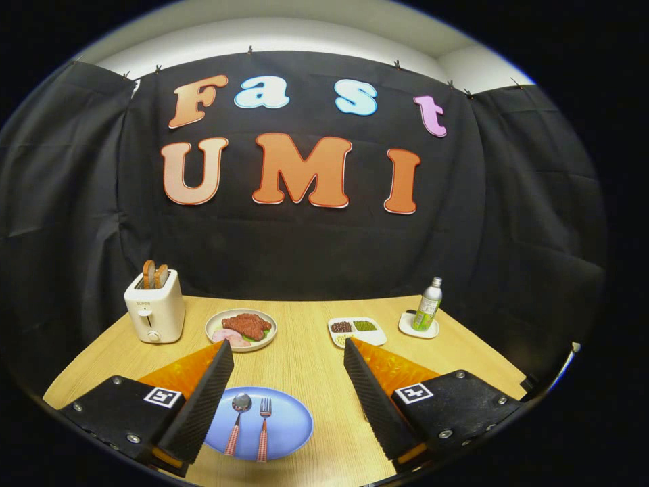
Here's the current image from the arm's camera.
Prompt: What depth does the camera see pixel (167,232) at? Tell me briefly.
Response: Estimated at 71.9 cm.

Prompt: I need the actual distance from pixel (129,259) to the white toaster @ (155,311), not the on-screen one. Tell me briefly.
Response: Somewhere around 58.6 cm.

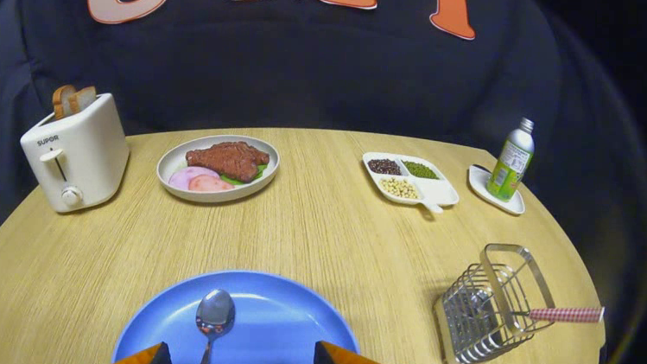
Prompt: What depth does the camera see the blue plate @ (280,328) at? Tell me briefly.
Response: Estimated at 21.4 cm.

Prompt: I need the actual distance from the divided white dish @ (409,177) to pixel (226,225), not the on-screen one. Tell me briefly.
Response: Somewhere around 30.8 cm.

